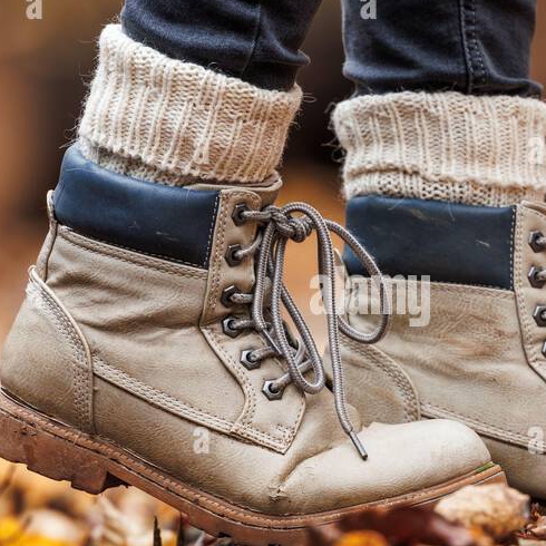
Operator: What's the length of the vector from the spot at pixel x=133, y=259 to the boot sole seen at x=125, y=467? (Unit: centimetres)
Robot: around 10.8 cm
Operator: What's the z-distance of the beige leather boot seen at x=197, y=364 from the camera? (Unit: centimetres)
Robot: around 100.3 cm
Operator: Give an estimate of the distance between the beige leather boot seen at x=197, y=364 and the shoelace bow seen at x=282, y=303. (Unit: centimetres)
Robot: around 7.3 cm
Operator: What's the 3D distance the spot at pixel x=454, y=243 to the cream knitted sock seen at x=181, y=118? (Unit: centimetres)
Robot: around 18.4 cm
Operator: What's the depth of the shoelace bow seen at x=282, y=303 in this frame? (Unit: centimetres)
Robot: around 105.5 cm
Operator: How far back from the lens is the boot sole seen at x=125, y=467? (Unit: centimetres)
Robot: around 100.6 cm
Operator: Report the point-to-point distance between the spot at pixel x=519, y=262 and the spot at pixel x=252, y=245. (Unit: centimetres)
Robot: around 15.5 cm
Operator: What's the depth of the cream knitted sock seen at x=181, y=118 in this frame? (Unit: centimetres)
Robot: around 95.9 cm
